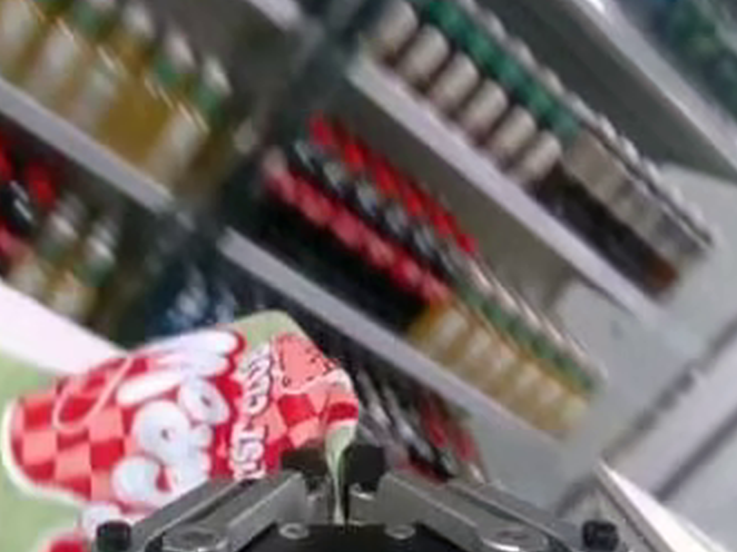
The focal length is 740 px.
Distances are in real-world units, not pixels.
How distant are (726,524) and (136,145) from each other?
8.364 feet

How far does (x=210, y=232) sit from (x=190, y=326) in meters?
0.211

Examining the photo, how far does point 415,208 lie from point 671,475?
5.810 ft

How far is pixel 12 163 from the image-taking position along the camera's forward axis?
1131 mm

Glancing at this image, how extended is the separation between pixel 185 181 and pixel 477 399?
27.85 inches

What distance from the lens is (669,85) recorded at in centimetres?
142.9

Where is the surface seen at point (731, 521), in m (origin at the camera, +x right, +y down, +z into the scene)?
(1.281, 0.877, 2.754)

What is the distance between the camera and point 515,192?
134.3cm

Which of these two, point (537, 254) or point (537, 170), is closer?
point (537, 170)

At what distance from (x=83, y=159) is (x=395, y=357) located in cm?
64.7

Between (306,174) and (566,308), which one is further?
(566,308)

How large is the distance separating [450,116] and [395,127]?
0.683ft

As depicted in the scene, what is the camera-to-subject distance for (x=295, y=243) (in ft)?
4.197

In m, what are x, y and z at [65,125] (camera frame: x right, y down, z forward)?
(-0.454, -0.225, 1.057)

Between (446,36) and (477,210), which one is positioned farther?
(477,210)

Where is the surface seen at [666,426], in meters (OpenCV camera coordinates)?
(0.963, 0.492, 2.510)

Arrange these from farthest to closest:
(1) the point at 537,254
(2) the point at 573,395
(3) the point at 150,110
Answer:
1. (1) the point at 537,254
2. (2) the point at 573,395
3. (3) the point at 150,110

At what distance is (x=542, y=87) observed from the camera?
52.36 inches

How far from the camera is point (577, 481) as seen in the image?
1525mm

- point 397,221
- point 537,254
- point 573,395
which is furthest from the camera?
point 537,254

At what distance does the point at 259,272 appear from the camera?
1.232 meters

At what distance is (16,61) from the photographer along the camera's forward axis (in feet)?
3.377

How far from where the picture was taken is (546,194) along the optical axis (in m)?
1.423
